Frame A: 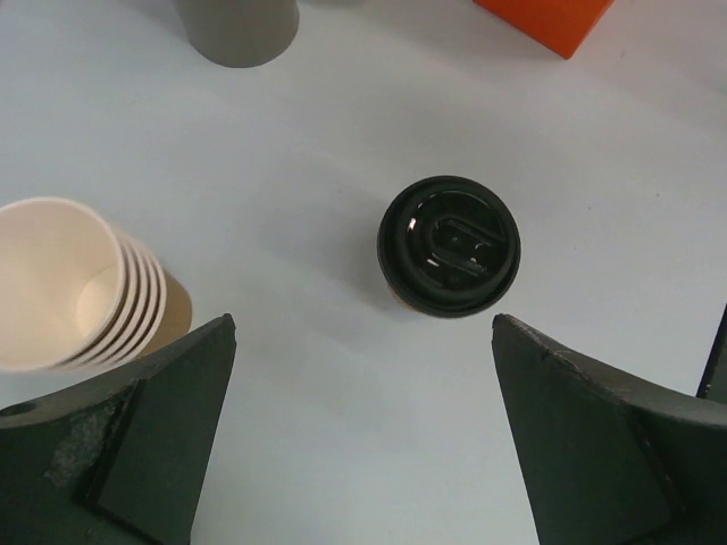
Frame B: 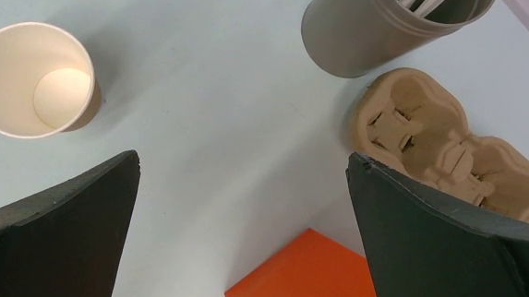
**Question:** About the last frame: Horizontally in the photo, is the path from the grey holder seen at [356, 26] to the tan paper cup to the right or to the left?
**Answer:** Left

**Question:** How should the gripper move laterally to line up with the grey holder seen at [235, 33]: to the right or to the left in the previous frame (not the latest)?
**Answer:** Left

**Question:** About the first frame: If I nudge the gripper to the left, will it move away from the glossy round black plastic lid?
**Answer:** Yes

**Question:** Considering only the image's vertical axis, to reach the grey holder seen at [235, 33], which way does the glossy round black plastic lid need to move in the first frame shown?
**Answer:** Up

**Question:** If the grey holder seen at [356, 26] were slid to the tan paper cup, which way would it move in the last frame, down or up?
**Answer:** Down

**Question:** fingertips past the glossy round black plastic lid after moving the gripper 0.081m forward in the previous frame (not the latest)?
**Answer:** No

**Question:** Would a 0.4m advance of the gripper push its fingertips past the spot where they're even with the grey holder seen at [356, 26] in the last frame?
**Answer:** Yes

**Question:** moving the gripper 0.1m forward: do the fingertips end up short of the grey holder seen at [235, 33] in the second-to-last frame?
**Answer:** Yes

